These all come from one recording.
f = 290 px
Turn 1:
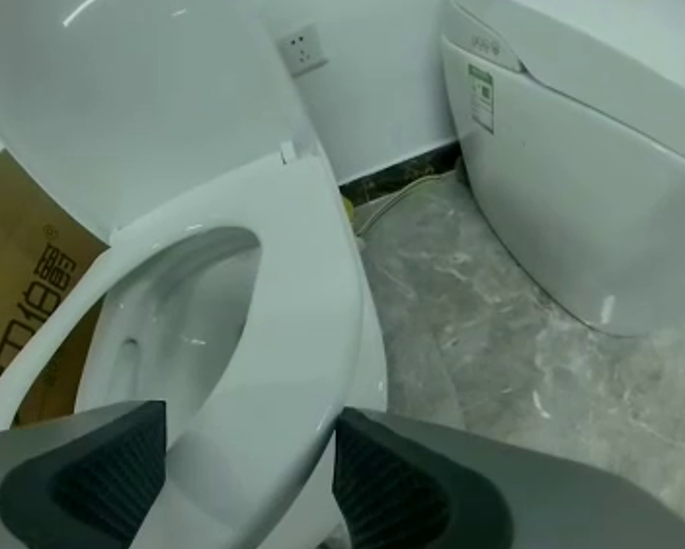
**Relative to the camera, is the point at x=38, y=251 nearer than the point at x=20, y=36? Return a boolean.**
false

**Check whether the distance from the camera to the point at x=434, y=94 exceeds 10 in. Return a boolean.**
true

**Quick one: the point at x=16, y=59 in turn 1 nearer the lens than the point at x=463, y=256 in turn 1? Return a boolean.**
true

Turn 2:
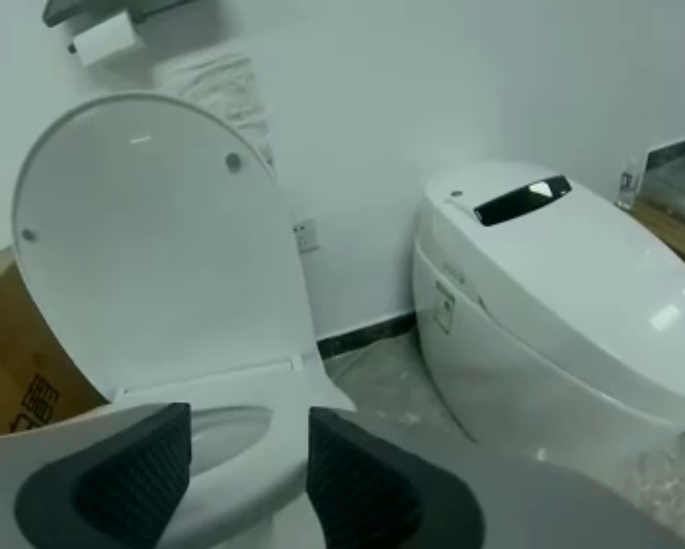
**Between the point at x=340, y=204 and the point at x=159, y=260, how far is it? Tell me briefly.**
Around 18.4 in.

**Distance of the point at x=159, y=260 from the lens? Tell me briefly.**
It's 11.6 in away.

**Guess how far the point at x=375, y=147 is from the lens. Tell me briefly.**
25.4 in or so.

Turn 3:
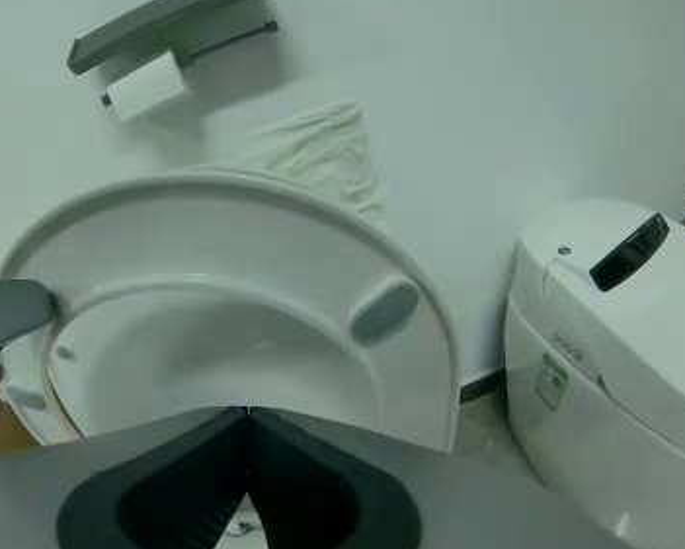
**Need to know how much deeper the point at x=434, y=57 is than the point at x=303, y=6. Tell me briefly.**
About 3.5 in further away.

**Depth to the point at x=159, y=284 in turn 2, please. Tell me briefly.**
12.1 in or so.

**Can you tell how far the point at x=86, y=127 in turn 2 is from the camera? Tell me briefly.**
8.2 in from the camera.

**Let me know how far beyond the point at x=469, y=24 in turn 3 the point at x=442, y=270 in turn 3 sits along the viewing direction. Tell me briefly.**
Looks like 7.7 in.

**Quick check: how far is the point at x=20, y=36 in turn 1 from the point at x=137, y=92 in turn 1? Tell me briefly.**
Just about 6.4 in.

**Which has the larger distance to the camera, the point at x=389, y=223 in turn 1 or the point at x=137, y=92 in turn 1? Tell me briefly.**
That's the point at x=389, y=223 in turn 1.

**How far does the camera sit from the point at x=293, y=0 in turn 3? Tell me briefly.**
13.6 in.

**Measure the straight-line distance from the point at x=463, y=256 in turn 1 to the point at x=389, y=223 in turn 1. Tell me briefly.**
approx 8.3 in

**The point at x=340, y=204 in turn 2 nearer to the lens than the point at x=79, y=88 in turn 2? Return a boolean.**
false

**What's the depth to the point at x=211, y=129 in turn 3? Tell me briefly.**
Roughly 15.6 in from the viewpoint.

